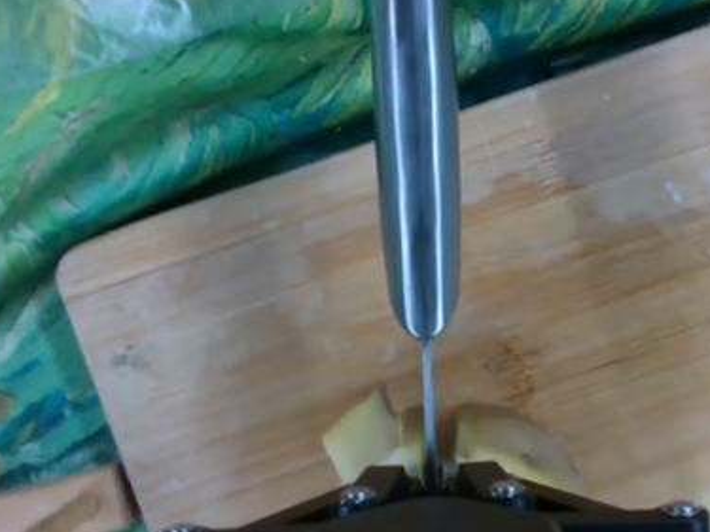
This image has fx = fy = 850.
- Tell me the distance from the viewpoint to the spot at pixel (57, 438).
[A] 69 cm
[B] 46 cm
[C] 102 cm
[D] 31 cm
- [D] 31 cm
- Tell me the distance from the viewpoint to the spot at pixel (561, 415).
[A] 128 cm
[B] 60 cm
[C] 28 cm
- [C] 28 cm
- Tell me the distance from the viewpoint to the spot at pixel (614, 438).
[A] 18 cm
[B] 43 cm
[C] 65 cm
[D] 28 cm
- [D] 28 cm
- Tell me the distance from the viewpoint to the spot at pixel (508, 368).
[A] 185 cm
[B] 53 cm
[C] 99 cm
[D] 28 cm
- [D] 28 cm
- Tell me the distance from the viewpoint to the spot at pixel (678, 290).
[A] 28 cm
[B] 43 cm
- [A] 28 cm
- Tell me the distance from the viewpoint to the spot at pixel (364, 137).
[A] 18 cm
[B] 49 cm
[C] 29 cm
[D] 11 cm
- [C] 29 cm
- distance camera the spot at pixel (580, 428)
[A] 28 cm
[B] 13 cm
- [A] 28 cm
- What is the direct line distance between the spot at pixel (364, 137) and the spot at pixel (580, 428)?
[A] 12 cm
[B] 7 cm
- [A] 12 cm
